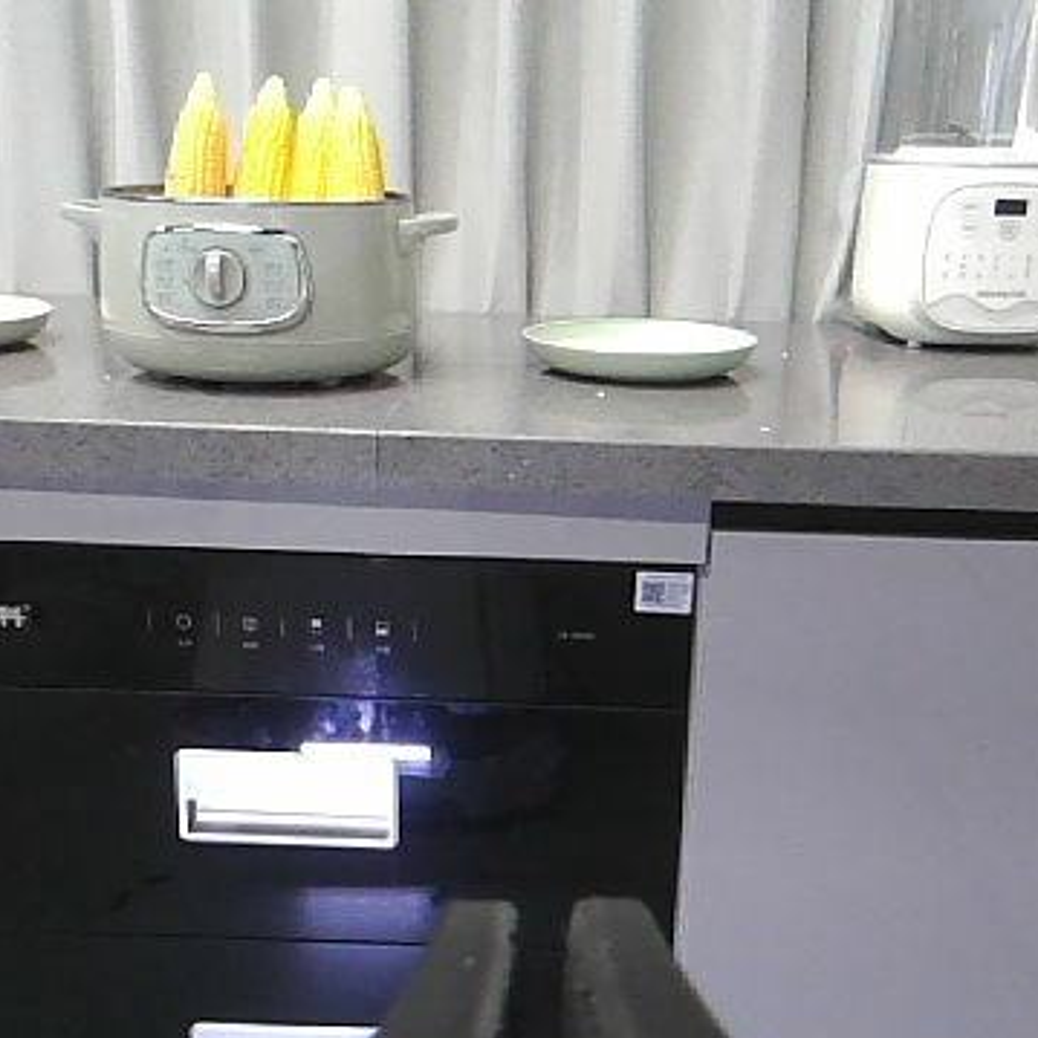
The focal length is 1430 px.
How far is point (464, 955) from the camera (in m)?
0.104
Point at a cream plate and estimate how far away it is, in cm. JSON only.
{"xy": [628, 359], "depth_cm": 112.4}
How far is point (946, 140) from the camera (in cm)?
139.5
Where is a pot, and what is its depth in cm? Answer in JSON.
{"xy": [218, 287], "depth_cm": 100.9}
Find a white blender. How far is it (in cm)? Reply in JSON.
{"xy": [970, 252], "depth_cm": 130.8}
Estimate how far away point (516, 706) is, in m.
1.036
